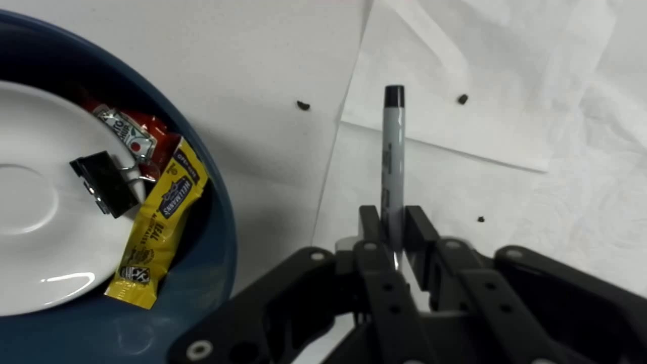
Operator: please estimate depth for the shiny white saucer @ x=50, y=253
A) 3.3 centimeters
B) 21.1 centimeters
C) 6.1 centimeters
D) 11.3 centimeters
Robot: B
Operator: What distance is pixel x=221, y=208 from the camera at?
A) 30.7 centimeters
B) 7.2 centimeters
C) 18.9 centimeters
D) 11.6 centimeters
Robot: C
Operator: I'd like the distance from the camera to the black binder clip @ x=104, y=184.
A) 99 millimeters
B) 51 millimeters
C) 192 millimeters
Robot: C
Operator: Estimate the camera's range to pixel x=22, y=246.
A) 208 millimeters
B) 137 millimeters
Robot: A
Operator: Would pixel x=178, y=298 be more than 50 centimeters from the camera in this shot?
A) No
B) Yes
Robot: A
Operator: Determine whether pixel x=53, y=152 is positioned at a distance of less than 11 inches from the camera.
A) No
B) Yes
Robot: B
